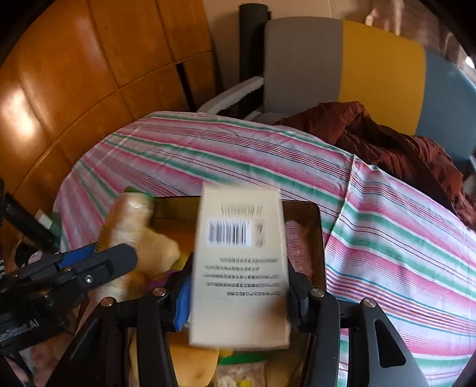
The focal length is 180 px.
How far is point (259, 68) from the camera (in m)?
0.76
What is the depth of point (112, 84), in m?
0.56
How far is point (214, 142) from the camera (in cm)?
38.3
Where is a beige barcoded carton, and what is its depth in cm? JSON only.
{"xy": [239, 262], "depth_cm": 9.5}
